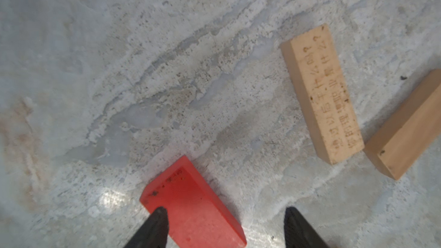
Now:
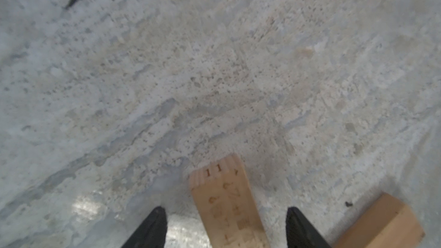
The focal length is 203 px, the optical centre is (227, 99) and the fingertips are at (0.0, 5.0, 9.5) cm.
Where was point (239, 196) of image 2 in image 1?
[325, 48]
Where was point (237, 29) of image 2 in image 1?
out of view
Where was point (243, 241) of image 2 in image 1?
[328, 86]
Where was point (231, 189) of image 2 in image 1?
[319, 41]
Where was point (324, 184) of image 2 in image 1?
[383, 59]
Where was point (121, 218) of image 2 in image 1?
[230, 78]
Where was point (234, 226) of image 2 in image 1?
[322, 72]
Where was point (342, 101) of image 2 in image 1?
out of view
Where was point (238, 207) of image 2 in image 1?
[325, 57]
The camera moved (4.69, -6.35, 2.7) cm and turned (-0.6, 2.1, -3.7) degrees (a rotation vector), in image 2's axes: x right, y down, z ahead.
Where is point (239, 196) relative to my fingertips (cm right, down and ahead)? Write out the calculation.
Same point in image 1: (325, 48)
Lens distortion: small
With the camera's turn undone = (325, 48) rotated by (0.6, -2.1, 3.7) degrees = (319, 53)
Parallax in y = 53 - 196 = -143 px
Pixels from centre = 53 - 99 = -46 px
Depth = (focal length · move down - pixels from centre · move ahead) / parallax = (203 · (-6.35) - (-46) · 2.7) / (-143) = (-1289.05 - (-124.2)) / (-143) = -1164.85 / (-143) = 8.1 cm
Right of the camera ≈ 0.5 cm
Down from the camera ≈ 3.7 cm
Offset = (right, down, depth) - fingertips = (0.5, 3.7, 8.1) - (0.0, 5.0, 9.5) = (0.5, -1.3, -1.4) cm
Between the fingers? no
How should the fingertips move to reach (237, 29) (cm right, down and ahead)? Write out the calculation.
Same point in image 1: out of view, so can't triangulate
Estimated depth ≈ 9.3 cm
Right of the camera = (x - centre x) · depth / focal length = (237 - 227) · 9.3 / 203 = 0.5 cm
Down from the camera = (y - centre y) · depth / focal length = (29 - 99) · 9.3 / 203 = -3.2 cm
Offset = (right, down, depth) - fingertips = (0.5, -3.2, 9.3) - (0.0, 5.0, 9.5) = (0.5, -8.2, -0.2) cm
Between the fingers? no
